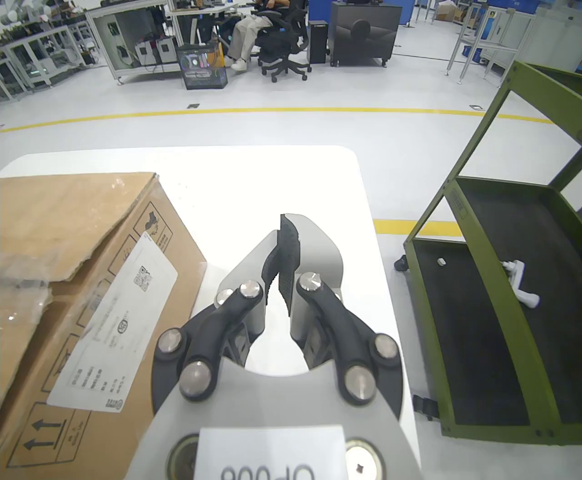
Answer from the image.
What's the depth of the point at 375,53 in this frame? (Unit: feet) Answer in JSON. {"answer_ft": 9.2}
If I'm looking through this camera, how far away is the point at 502,72? (Unit: feet) Answer in JSON. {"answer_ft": 9.6}
Depth reading at the point at 325,45? (Unit: feet) Answer in JSON. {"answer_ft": 9.4}
Tell me how far it is between the point at 317,95 and the point at 325,45. (Unit: feet) Answer in JSON. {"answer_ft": 4.0}
